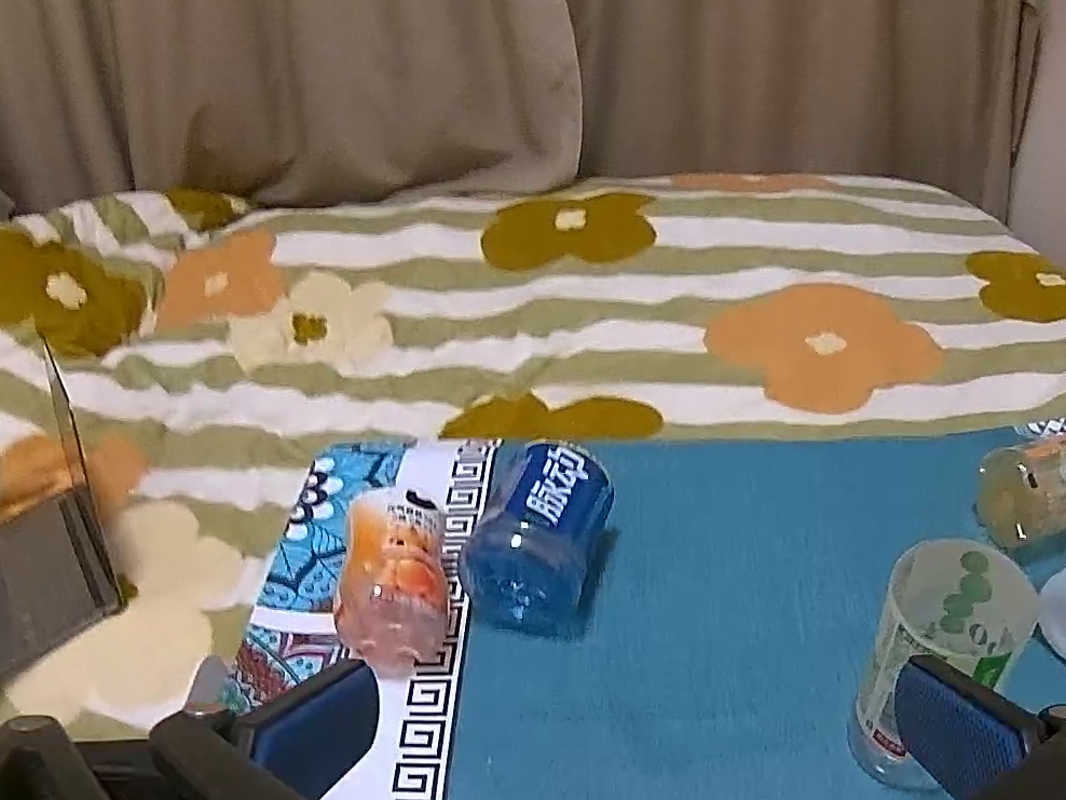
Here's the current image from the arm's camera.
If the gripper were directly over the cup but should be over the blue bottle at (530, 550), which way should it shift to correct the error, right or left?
Left
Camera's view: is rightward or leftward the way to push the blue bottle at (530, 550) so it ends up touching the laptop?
Leftward
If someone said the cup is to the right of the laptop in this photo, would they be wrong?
No
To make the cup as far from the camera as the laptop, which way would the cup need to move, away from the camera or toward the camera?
Away from the camera
